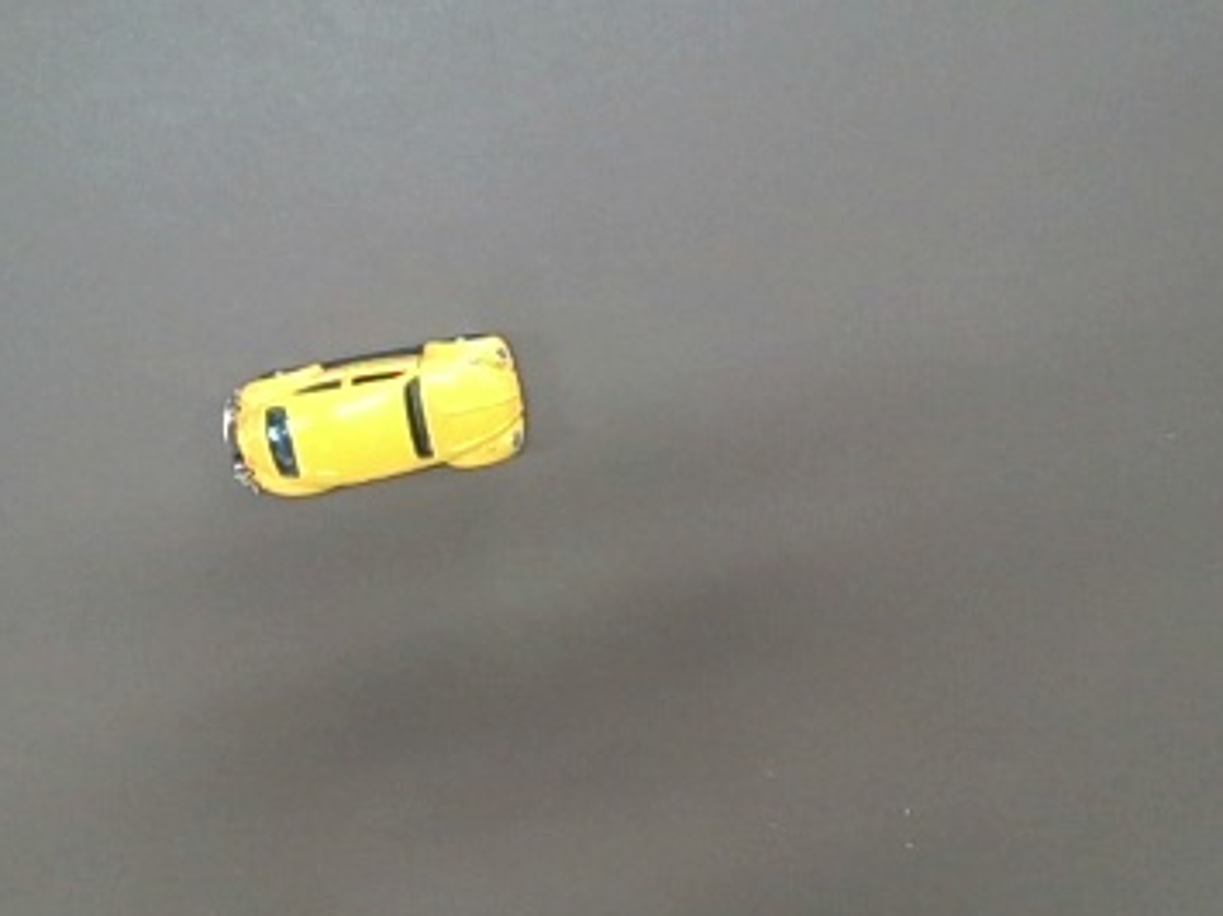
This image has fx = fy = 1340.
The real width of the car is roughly 2 in.
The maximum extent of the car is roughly 4 in.
